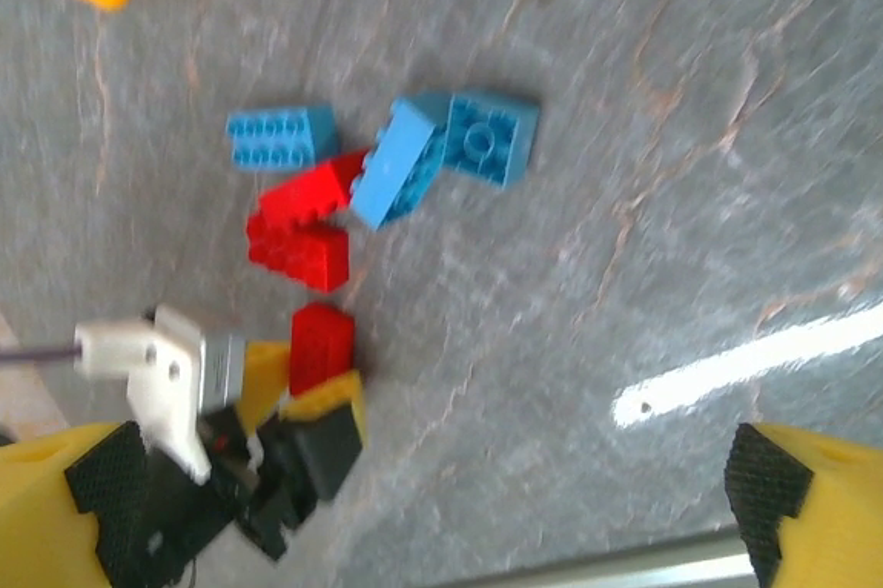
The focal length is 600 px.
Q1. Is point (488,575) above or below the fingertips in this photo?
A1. below

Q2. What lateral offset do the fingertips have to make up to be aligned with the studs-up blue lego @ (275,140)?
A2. left 8.5 cm

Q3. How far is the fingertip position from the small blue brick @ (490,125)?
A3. around 17.4 cm

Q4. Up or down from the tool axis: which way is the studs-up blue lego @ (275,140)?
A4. down

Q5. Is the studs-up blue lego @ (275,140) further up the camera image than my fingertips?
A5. yes

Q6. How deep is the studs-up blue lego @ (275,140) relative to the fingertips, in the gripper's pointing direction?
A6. around 24.0 cm

